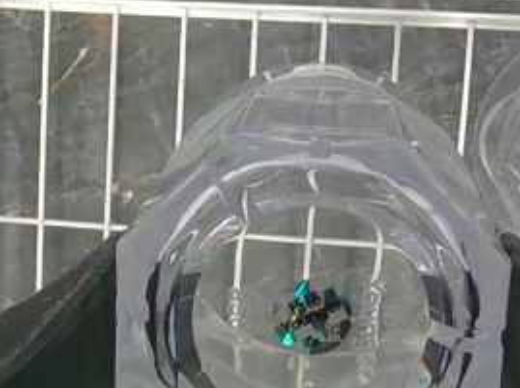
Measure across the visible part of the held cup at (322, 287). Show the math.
Actual size ≈ 6.5 cm
Edges: (117, 278), (509, 296)
Apparent size = √((509 - 117)² + (296 - 278)²) = 392 px
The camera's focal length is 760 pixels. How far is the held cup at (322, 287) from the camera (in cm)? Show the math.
Depth = focal length × actual size / apparent size = 760 × 6.5 / 392 = 12.6 cm
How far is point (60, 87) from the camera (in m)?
0.328
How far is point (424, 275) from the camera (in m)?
0.122
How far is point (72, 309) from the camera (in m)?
0.106
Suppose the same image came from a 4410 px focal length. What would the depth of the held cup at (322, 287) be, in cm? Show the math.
Depth = focal length × actual size / apparent size = 4410 × 6.5 / 392 = 73.1 cm
